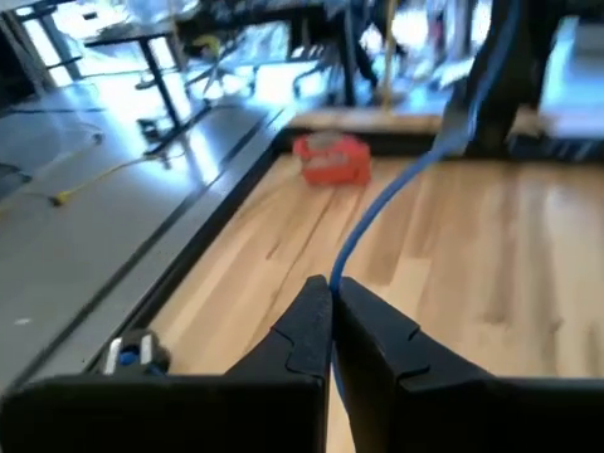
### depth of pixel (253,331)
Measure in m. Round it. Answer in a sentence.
From where the picture was taken, pixel (253,331) is about 0.48 m away.

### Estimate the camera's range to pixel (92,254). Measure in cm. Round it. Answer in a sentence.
From the viewpoint of this photo, pixel (92,254) is 225 cm away.

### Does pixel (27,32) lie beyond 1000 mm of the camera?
yes

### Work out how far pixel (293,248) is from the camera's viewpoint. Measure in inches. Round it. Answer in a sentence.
Relative to the camera, pixel (293,248) sits at a depth of 23 in.

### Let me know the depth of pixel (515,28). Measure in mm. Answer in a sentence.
The z-distance from the camera to pixel (515,28) is 543 mm.

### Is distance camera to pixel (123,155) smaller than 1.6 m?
no

